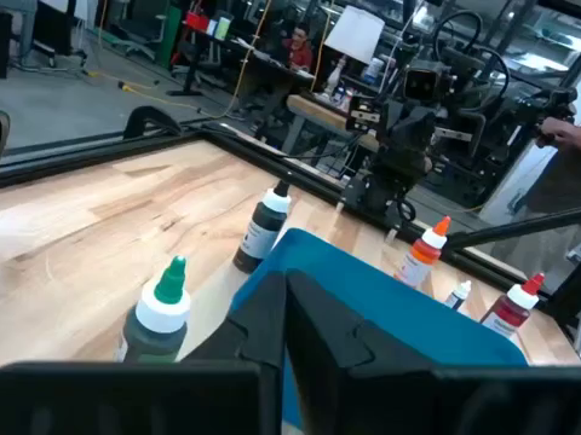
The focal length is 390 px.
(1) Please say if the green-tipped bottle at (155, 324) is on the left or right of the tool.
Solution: left
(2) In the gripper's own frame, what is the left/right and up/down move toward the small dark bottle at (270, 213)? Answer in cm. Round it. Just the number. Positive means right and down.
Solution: [1, 8]
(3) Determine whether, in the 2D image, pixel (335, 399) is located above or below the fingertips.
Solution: below
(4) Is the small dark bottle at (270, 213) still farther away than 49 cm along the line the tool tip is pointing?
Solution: nope
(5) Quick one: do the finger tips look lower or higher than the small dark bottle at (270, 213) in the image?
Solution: lower
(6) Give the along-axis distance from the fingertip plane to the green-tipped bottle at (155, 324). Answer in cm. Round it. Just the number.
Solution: 8
